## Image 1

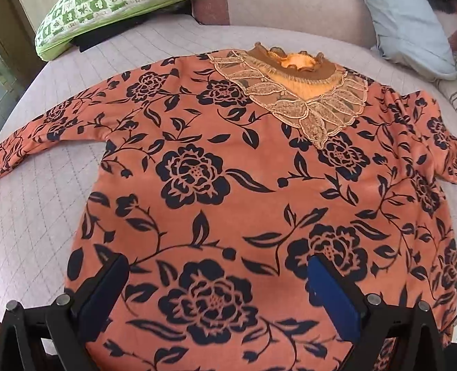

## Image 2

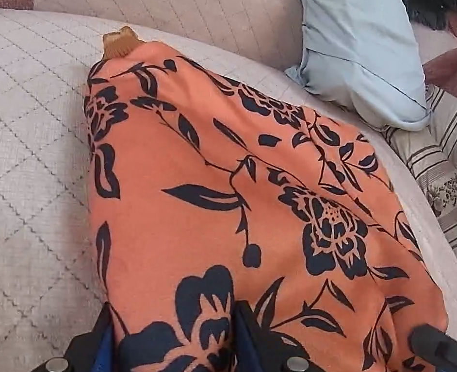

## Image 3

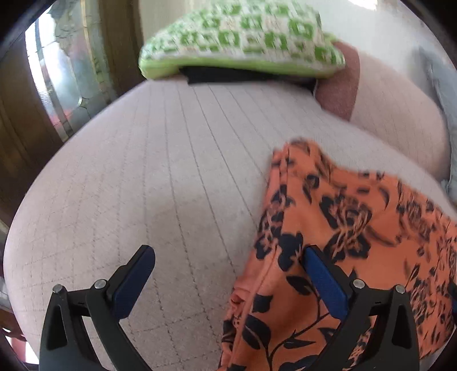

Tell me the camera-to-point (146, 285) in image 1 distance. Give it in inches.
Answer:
5.4
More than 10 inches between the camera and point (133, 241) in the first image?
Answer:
nope
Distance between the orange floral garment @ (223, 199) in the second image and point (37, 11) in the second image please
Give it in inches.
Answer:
15.4
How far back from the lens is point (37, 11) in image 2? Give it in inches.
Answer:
11.8
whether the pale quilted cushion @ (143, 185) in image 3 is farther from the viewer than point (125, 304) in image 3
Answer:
yep
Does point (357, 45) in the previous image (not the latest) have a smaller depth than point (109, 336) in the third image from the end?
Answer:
nope
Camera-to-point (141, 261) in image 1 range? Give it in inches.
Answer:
5.8
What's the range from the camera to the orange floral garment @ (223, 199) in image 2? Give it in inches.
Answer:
5.2
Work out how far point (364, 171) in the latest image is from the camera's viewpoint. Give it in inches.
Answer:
7.2
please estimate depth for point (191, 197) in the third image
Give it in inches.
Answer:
6.1
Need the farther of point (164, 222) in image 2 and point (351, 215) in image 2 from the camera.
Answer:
point (351, 215) in image 2
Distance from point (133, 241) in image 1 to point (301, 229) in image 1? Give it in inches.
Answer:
5.3
